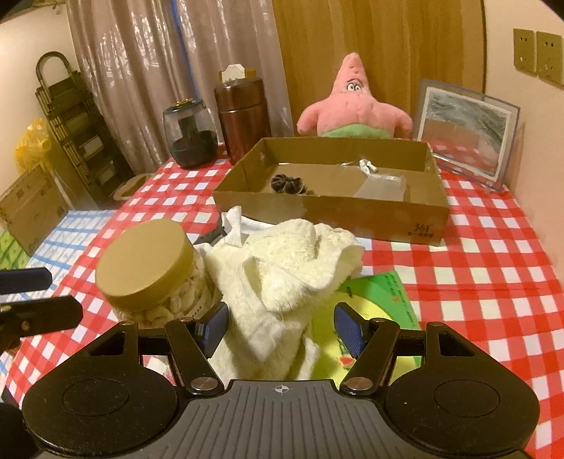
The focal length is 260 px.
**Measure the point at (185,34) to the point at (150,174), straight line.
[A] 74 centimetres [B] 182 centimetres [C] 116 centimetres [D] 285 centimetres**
C

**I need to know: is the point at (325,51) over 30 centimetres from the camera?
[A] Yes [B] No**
A

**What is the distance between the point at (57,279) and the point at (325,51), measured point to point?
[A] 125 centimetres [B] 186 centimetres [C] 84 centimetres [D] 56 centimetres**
A

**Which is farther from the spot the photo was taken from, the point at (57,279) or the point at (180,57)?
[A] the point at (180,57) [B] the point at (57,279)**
A

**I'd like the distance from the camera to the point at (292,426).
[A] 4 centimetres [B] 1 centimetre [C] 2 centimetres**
A

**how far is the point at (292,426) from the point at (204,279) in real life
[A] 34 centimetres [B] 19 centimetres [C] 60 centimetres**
B

